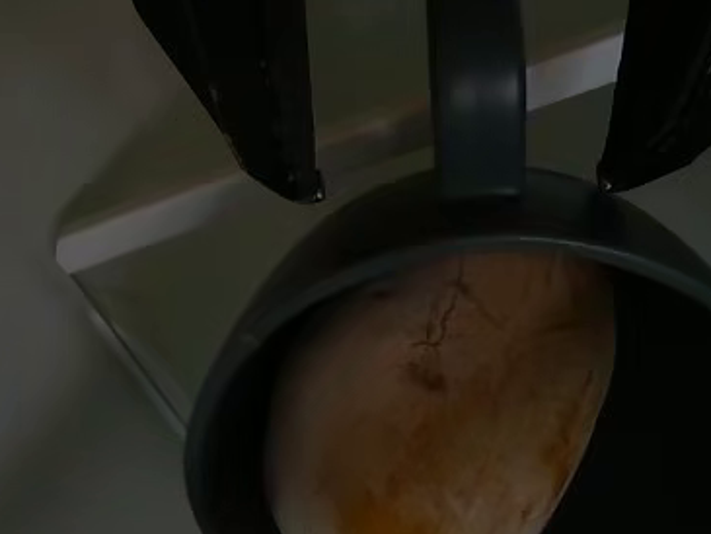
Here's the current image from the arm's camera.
Which is farther from the spot the photo was taken from, the spot at (267, 67) or the spot at (406, 527)?
The spot at (406, 527).

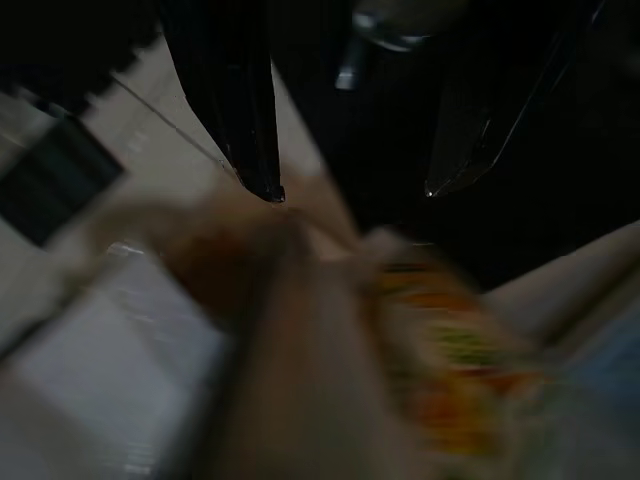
Which is farther from the spot the photo was taken from, the spot at (603, 298) or the spot at (191, 26)?
The spot at (603, 298).

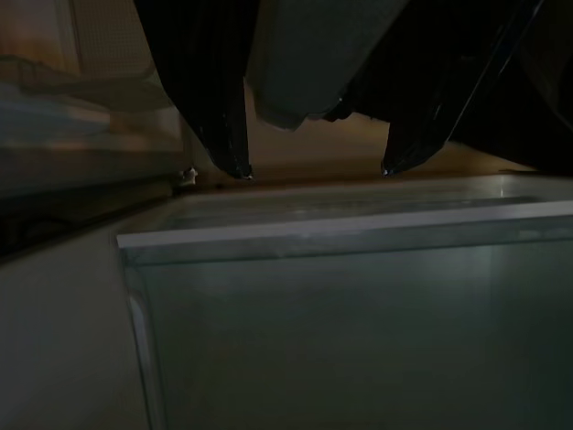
Which is farther from the spot the photo was taken from, the spot at (22, 124) or the spot at (69, 122)?
The spot at (69, 122).

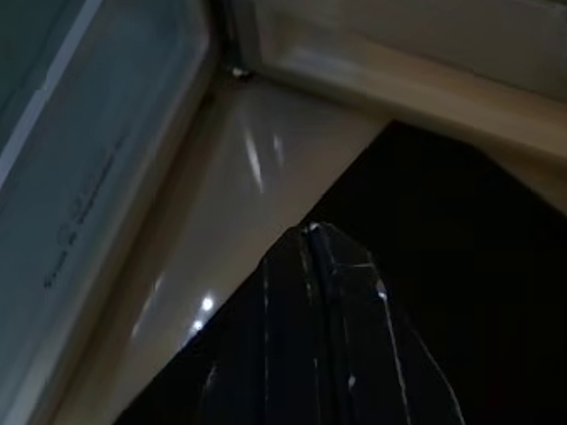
Which is farther from the spot the photo was taken from, the spot at (334, 364) or the spot at (361, 79)?
The spot at (361, 79).

